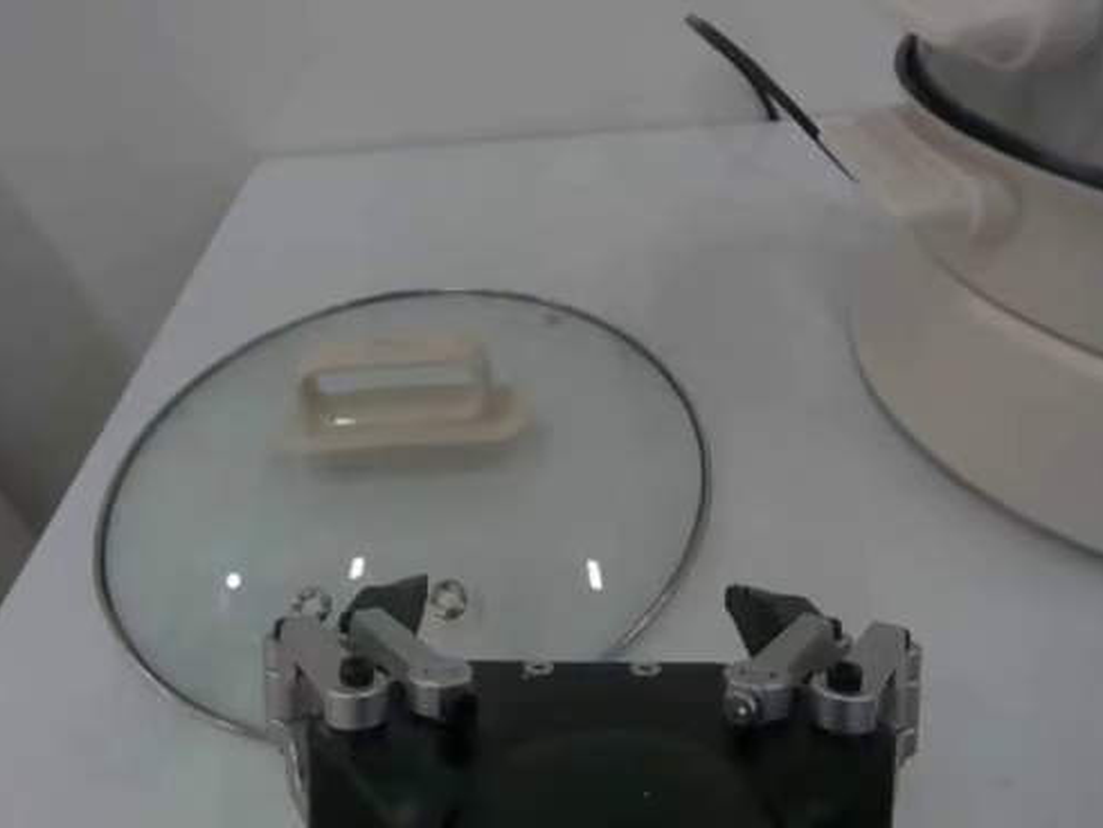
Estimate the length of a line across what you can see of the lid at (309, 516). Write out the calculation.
Actual span ≈ 26.9 cm
Edges: (97, 564), (699, 430)
Apparent span = √((699 − 97)² + (564 − 430)²) = 617 px
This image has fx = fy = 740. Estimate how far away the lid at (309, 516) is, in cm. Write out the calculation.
Distance from the camera = focal length × actual span ÷ apparent span = 740 × 26.9 ÷ 617 = 32.3 cm
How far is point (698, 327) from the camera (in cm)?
41.4
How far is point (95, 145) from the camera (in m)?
0.591
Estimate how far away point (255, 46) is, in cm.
55.6
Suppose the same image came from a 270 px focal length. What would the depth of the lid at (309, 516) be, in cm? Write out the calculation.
Distance from the camera = focal length × actual span ÷ apparent span = 270 × 26.9 ÷ 617 = 11.8 cm
